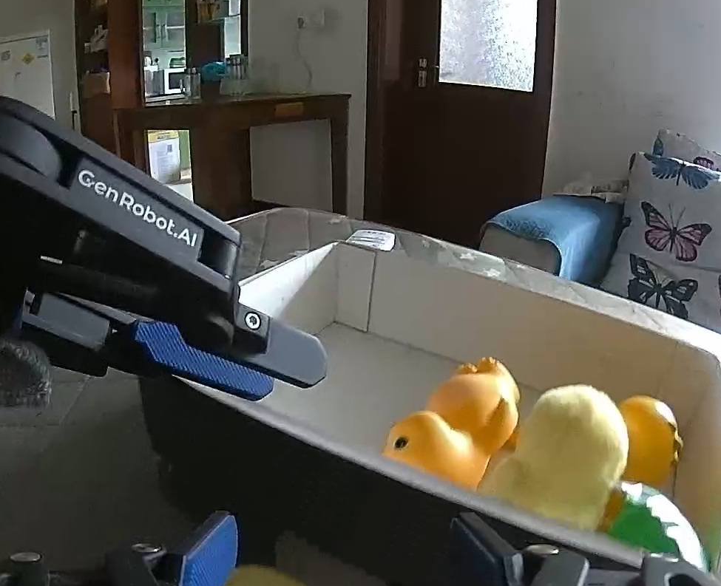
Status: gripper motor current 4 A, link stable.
**I want to know how far the white fridge at (22,72) is from the camera.**
329 cm

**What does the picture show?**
A robot gripper is over an open box holding several toys, in a room with a wooden door, a dark wooden table and a sofa with butterfly cushions.

**At what distance from the camera does point (266,16) appear?**
257 cm

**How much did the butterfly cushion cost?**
Can't tell from the photo.

**Which is further into the scene, point (285,386) or point (296,89)?**
point (296,89)

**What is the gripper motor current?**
The gripper motor current is 4 A.

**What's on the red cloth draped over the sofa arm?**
The cloth on the sofa arm is blue, not red, and nothing is clearly visible on it.

